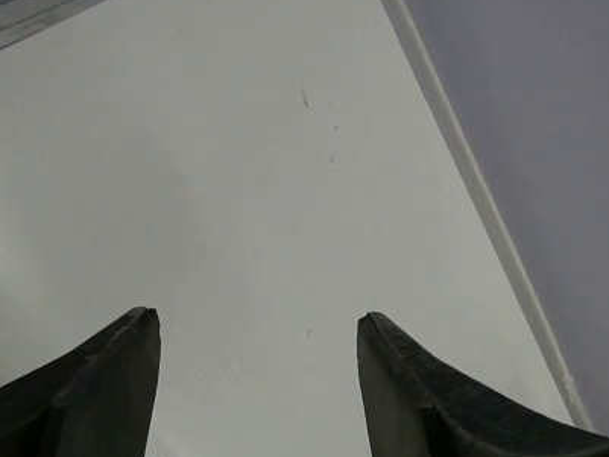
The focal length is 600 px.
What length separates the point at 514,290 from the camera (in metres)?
0.641

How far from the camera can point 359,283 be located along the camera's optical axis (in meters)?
0.506

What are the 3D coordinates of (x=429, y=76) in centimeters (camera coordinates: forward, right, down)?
(58.3, 11.9, -14.6)

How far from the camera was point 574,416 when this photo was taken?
702 mm

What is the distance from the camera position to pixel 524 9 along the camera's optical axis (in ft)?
1.681

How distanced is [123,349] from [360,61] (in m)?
0.455

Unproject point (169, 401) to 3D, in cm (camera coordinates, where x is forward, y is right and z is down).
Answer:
(39.1, -9.1, 11.7)

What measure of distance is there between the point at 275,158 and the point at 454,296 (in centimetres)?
23.7

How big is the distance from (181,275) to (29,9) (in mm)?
194

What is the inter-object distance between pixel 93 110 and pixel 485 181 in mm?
405

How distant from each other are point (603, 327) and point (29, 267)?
0.571m

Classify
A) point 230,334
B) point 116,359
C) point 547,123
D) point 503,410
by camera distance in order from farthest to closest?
point 547,123
point 230,334
point 116,359
point 503,410

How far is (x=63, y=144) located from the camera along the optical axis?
1.193 ft

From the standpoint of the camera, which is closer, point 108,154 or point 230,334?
point 108,154

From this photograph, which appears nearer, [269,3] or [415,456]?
[415,456]

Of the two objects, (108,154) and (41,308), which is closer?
(41,308)

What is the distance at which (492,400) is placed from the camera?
0.088 m

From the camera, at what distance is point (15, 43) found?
13.91 inches

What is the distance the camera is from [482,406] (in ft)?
0.277

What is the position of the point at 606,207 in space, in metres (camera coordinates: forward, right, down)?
(0.563, 0.282, -0.019)

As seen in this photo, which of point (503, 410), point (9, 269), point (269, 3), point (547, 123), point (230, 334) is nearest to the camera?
point (503, 410)

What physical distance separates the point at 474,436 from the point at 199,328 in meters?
0.356

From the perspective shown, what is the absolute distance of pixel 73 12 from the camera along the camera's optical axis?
38.0 cm
